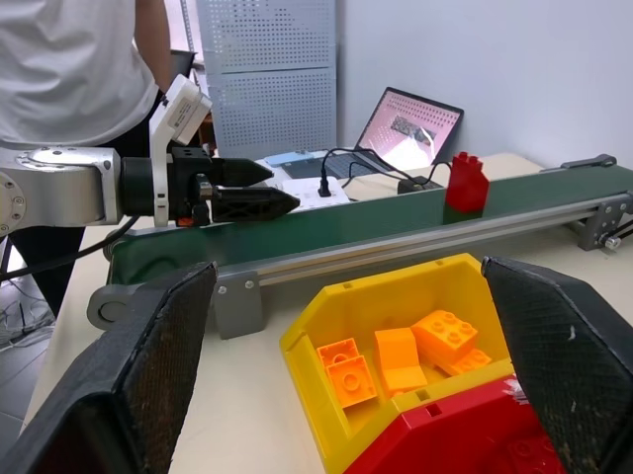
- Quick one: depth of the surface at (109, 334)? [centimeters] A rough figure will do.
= 7
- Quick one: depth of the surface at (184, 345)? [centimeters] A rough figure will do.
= 8
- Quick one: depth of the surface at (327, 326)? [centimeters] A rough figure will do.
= 31
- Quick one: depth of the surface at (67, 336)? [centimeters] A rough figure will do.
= 36
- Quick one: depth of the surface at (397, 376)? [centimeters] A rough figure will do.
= 30
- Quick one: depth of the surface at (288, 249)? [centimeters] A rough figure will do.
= 36
